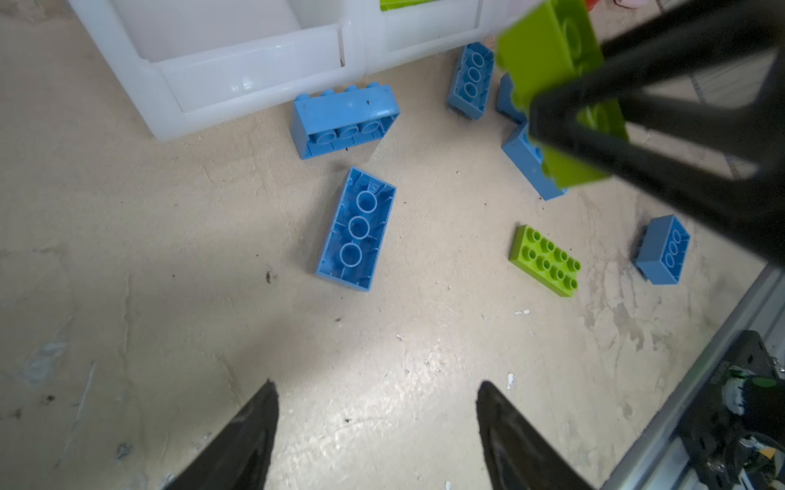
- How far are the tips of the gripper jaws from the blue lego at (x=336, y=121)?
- 13.2 centimeters
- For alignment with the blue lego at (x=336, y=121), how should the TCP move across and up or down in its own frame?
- Left by 2.1 centimeters and up by 7.2 centimeters
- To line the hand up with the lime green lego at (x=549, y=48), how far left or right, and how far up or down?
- Right by 6.5 centimeters and up by 10.0 centimeters
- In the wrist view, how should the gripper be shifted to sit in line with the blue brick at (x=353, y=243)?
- Left by 1.2 centimeters and up by 1.3 centimeters
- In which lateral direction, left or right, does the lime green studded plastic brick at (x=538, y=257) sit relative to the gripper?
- Right
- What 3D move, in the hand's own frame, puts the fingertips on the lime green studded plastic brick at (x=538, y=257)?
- Right by 13.4 centimeters, down by 2.7 centimeters and forward by 13.0 centimeters
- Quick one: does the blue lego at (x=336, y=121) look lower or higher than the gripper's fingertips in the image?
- Higher
